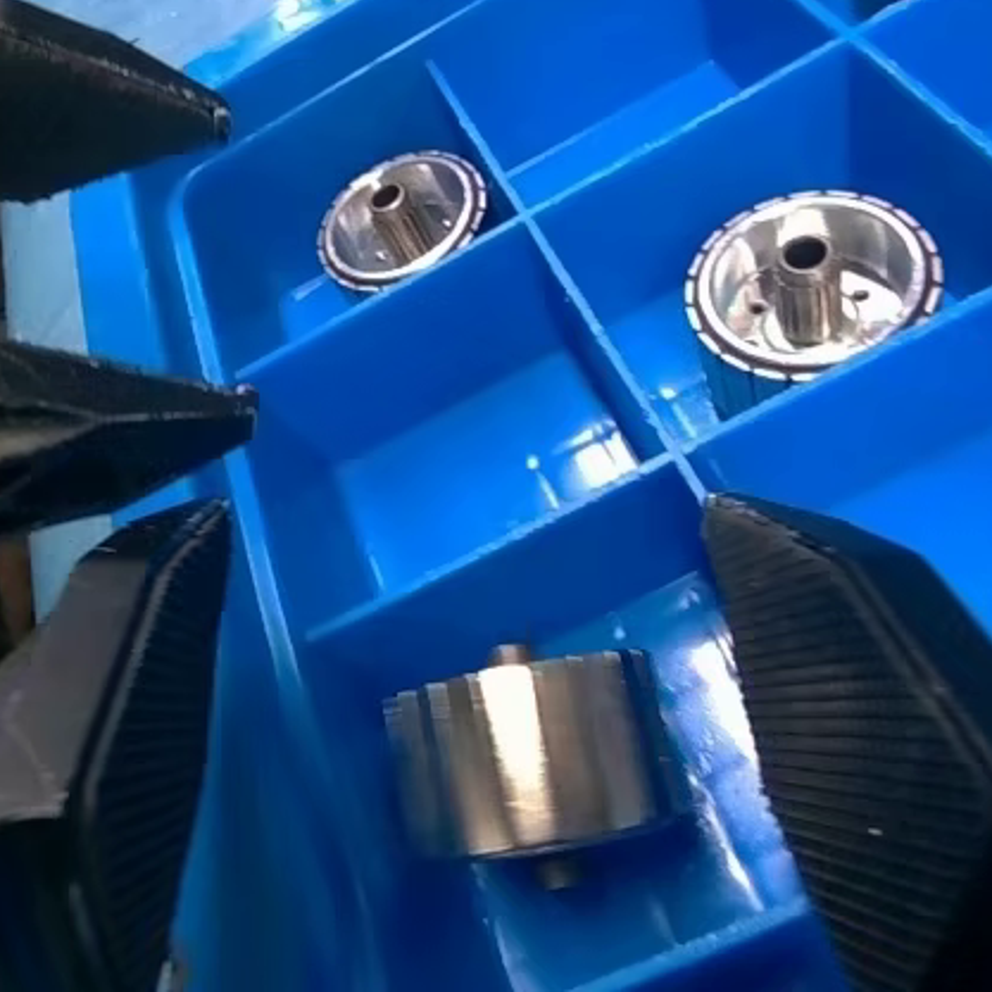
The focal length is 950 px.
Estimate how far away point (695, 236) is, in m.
0.162
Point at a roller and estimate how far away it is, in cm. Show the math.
Position in the image: (526, 757)
Edge pixels: (398, 774), (648, 730)
Span in pixels = √((648 - 398)² + (774 - 730)²) = 254 px
Actual span ≈ 3.3 cm
Depth = focal length · actual span / span in pixels = 950 · 3.3 / 254 = 12.3 cm
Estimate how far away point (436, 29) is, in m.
0.178
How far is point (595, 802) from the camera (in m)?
0.113
